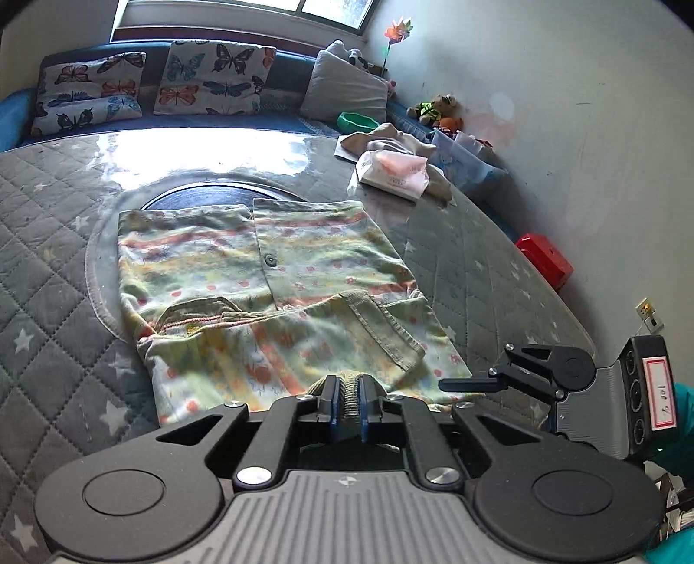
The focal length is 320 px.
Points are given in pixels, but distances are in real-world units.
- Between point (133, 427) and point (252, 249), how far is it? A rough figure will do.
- 22 cm.
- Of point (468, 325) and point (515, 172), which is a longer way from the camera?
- Point (515, 172).
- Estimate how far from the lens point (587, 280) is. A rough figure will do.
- 136 cm.
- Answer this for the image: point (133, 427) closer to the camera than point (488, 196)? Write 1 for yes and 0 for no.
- 1
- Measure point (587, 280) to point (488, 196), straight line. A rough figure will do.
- 77 cm.
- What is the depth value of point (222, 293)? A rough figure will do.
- 28 cm.
